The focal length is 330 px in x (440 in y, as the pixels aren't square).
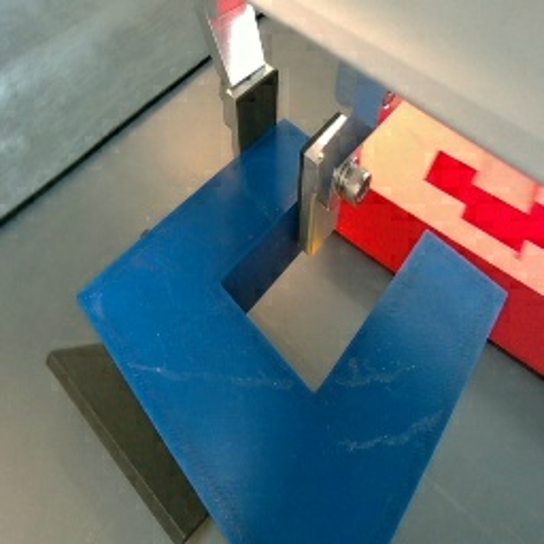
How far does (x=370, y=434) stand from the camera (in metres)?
0.09

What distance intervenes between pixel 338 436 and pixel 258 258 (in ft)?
0.19

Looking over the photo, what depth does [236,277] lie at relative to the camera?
0.12 metres

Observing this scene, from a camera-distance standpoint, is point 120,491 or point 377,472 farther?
point 120,491

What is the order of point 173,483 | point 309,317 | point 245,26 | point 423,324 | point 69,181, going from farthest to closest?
point 69,181 → point 309,317 → point 173,483 → point 245,26 → point 423,324

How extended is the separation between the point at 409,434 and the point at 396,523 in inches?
0.72

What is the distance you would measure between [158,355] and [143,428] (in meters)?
0.11

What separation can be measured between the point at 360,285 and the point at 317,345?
55 mm

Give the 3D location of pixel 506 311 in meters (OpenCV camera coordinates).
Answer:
(0.164, 0.020, 0.223)

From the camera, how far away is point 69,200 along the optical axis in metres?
0.31

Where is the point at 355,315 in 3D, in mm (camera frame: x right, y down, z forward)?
(70, 26, 257)

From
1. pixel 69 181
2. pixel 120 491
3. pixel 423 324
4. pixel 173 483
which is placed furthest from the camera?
pixel 69 181

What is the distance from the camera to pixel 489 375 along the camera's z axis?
23.6 cm

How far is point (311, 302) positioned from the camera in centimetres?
26.2

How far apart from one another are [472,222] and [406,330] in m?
0.21

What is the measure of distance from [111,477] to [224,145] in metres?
0.24

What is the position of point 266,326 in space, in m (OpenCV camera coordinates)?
(0.001, 0.031, 0.253)

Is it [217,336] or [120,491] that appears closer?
[217,336]

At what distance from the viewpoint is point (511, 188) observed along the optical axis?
25.6cm

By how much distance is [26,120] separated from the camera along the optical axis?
11.89 inches

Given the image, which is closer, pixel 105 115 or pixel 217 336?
pixel 217 336

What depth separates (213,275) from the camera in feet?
0.39

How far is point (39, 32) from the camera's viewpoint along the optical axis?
0.31 meters
